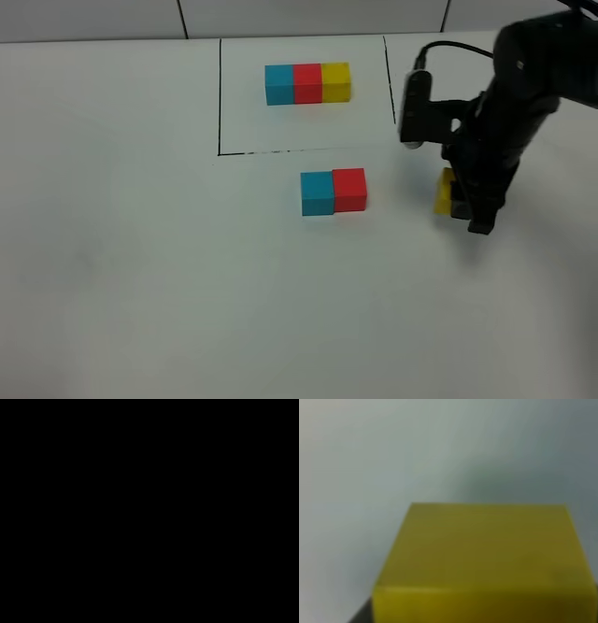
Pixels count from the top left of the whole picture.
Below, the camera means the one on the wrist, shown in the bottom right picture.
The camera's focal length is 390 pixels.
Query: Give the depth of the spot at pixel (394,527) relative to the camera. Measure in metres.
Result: The depth is 0.179m.
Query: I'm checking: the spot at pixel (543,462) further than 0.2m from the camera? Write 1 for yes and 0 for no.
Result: 0
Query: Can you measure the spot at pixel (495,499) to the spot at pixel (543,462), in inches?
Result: About 1.1in.
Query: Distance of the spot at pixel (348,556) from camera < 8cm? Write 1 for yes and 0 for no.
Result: 0
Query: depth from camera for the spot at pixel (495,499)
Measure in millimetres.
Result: The spot at pixel (495,499) sits about 176mm away.
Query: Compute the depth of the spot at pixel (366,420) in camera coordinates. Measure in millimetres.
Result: 158mm or so.
